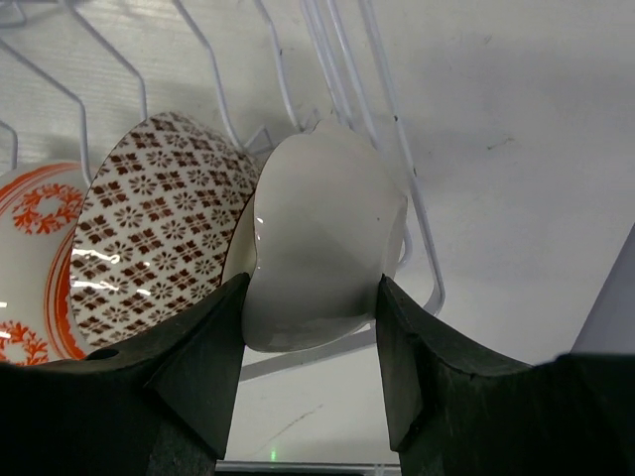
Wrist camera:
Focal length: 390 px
The scalloped bowl near 322,238 is at a depth of 124 mm.
The distance from the camera to the brown-patterned bowl near 158,218 is 132 mm.
The camera's distance to pixel 241,170 comes out to 152 mm.
Measured point to point, pixel 344,238 and pixel 159,140 are 77 mm apart.
Between pixel 6,214 and pixel 185,384, the one that lies farther from the camera is pixel 6,214.
The scalloped bowl near 322,238 and pixel 504,172 sit about 189 mm from each other.
The camera is separated from pixel 504,172 by 262 mm.
